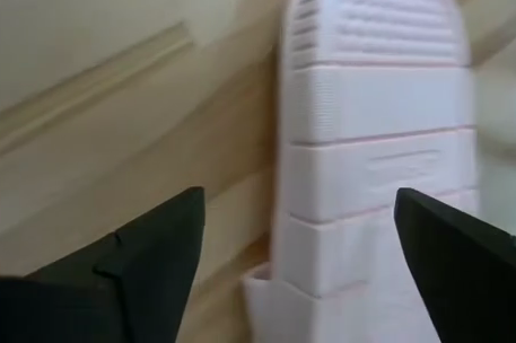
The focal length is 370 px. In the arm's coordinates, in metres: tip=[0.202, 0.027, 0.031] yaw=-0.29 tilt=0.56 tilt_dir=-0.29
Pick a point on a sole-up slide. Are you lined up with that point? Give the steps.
Sole-up slide: at (379, 140)
Going straight down, the gripper lands at: (227, 149)
Error right in the picture ≈ 0.040 m
Error up in the picture ≈ 0.011 m
Picture right, in the arm's axes = (cos(yaw), sin(yaw)) = (cos(-0.29), sin(-0.29)) = (0.958, -0.286)
Picture up, in the arm's axes = (-sin(yaw), cos(yaw)) = (0.286, 0.958)
Move = error right · picture right + error up · picture up = 0.040 · (0.958, -0.286) + 0.011 · (0.286, 0.958) = (0.041, -0.001) m
New position = tip + move = (0.202, 0.027) + (0.041, -0.001) = (0.243, 0.026) m
Distance to move = √(0.041² + (-0.001)²) = 0.041 m
Lined up (within 0.02 m)? 0.041 ≥ 0.02, so no
